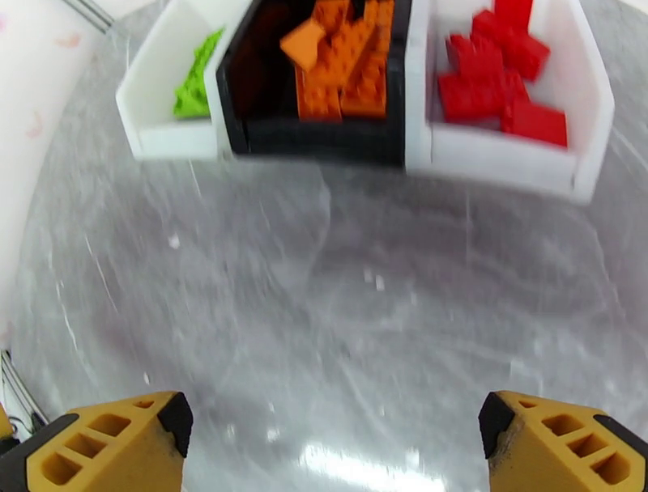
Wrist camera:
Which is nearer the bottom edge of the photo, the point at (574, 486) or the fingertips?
The point at (574, 486).
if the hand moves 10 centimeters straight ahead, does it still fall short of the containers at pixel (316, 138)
Yes.
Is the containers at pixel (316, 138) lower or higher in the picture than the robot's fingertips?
Higher.
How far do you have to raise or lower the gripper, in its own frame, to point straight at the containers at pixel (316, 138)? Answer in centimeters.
5.2 centimeters up.
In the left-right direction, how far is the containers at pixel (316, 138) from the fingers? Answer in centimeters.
1.2 centimeters to the left.
